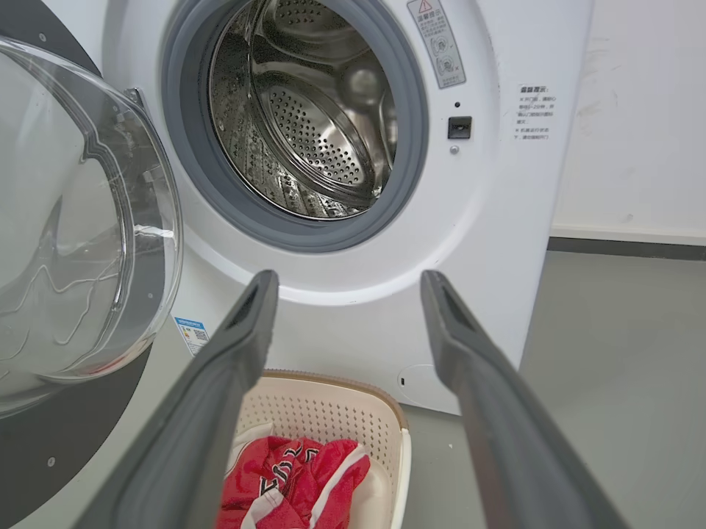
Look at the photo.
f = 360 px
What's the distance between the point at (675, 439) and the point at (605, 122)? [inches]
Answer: Around 25.3 inches.
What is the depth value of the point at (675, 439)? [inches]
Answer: Around 22.0 inches.
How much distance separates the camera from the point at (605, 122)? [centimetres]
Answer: Around 81.3 centimetres.
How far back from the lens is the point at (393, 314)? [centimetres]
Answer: Around 51.3 centimetres.
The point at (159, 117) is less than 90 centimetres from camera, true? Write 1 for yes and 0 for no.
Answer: 1
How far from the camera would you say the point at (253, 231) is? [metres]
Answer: Around 0.536 metres.
